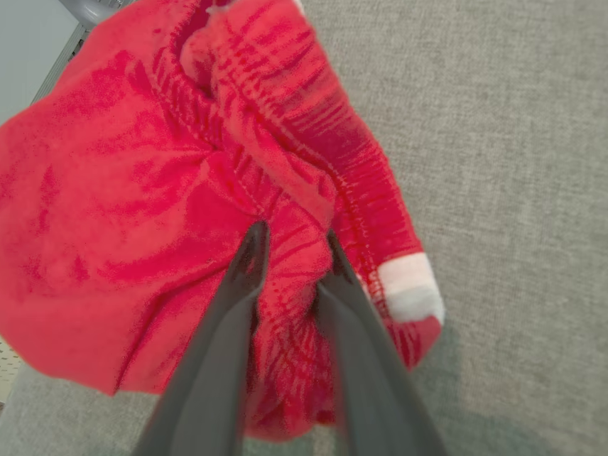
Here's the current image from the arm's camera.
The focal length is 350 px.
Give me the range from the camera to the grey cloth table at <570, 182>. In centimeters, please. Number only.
10.4
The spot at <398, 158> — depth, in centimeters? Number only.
11.8
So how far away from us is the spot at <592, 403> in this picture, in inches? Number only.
3.5
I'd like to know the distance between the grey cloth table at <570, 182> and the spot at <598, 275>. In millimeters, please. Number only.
28
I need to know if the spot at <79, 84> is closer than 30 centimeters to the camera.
yes
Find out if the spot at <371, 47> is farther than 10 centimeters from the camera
yes
